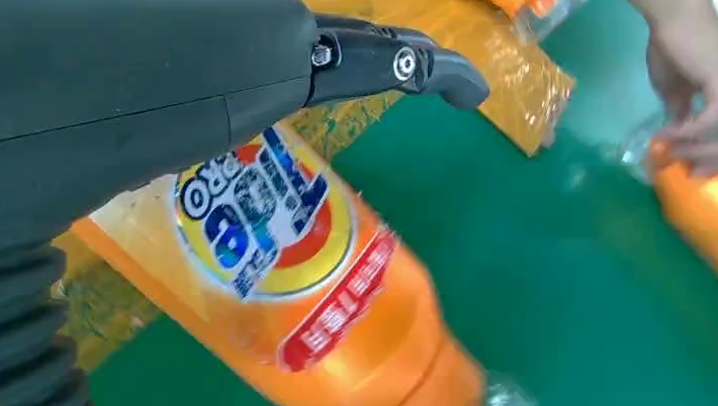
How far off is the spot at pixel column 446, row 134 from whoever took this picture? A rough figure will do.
32 centimeters
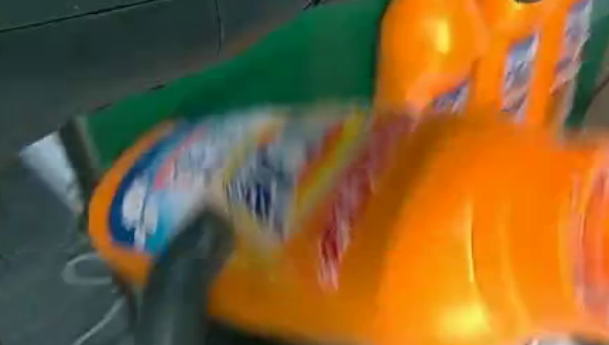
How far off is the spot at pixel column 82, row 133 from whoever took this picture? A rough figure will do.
30 centimeters
